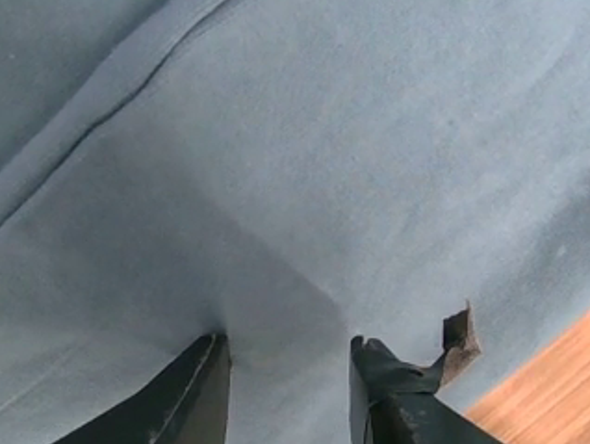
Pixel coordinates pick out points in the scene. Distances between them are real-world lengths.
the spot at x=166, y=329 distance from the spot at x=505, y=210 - 7.8 centimeters.
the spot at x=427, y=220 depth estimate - 15.4 centimeters.
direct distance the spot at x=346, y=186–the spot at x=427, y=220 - 2.2 centimeters.
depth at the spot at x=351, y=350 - 14.7 centimeters.
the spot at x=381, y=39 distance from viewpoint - 13.2 centimeters.
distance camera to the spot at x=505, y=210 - 16.0 centimeters.
